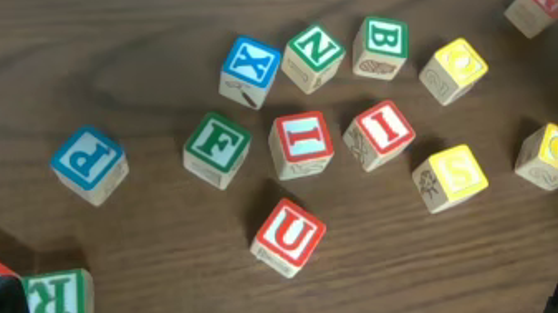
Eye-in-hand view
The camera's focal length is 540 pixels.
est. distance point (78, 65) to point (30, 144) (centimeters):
6.1
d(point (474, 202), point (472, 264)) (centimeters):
4.1
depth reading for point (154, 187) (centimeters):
33.0
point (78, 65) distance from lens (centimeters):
35.2
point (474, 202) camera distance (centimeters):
36.0
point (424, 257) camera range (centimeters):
34.0
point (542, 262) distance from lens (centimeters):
35.2
